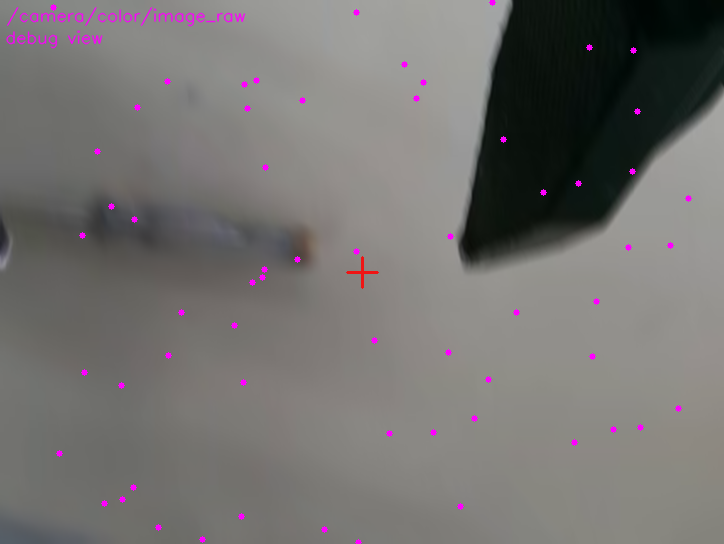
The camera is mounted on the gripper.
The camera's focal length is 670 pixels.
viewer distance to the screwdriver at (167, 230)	20.2cm
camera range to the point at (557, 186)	7.1cm
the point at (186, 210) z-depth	20.2cm
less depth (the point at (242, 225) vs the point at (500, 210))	The point at (500, 210)
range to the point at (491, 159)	9.1cm
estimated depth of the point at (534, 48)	7.6cm
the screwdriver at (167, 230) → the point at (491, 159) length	13.6cm
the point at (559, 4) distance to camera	7.1cm
